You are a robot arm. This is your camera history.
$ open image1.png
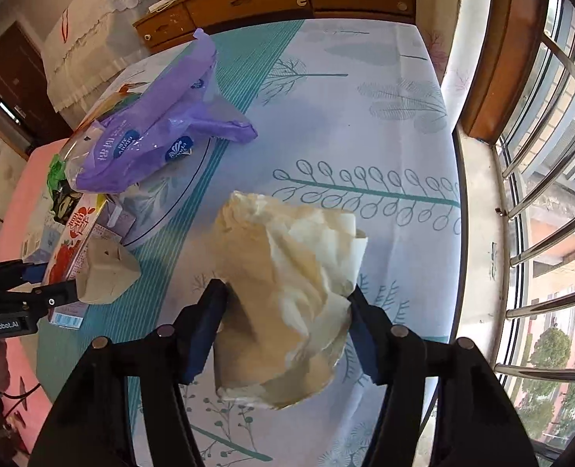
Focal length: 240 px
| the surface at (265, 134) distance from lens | 18.5 cm. |
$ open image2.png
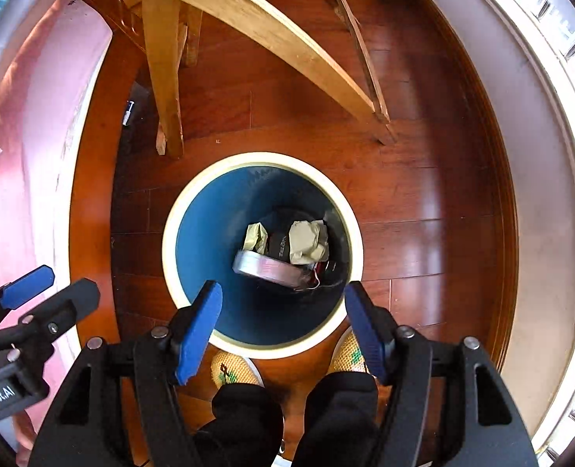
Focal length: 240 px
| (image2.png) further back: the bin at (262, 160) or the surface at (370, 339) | The bin at (262, 160). |
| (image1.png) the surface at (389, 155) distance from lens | 15.4 cm. |
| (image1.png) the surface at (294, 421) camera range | 10.8 cm. |
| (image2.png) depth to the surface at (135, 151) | 56.9 cm. |
